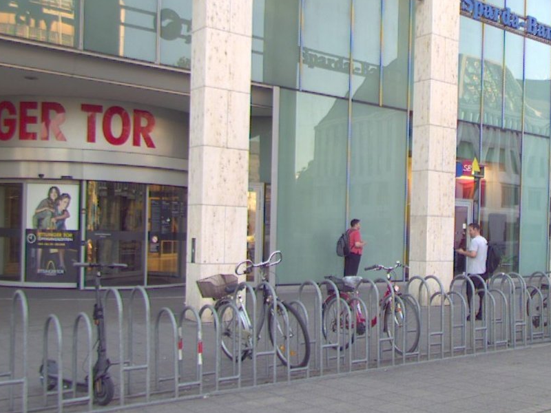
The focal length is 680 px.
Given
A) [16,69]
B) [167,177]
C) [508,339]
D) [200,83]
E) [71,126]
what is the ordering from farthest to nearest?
[167,177] > [71,126] > [16,69] > [200,83] > [508,339]

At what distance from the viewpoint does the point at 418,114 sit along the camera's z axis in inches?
558

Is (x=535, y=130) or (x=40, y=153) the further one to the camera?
(x=535, y=130)

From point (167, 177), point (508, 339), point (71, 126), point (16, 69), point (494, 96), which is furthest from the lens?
point (494, 96)

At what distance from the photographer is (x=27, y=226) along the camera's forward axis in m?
16.2

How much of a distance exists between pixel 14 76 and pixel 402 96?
30.2 feet

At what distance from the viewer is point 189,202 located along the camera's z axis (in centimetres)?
1140

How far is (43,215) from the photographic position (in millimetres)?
16126

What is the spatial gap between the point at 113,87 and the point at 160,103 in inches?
66.3

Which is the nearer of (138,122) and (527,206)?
(138,122)

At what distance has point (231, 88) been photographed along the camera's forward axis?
11.3m

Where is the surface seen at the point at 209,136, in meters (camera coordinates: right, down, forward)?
(-1.02, -1.07, 11.16)

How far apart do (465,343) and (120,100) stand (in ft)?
32.5

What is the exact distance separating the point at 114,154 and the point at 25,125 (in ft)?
6.36

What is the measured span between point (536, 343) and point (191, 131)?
623 centimetres

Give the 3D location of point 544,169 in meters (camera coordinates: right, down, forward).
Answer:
(8.66, -1.16, 21.23)

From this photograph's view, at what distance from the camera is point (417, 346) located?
25.3 feet

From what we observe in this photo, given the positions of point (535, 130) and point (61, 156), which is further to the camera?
point (535, 130)

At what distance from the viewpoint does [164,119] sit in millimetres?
16520

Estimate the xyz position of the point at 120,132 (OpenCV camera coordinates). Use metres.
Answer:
(-3.42, -1.58, 15.96)

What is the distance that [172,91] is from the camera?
15.2 metres

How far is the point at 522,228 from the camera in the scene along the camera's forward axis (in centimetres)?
2052

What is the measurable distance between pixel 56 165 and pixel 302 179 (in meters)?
5.47
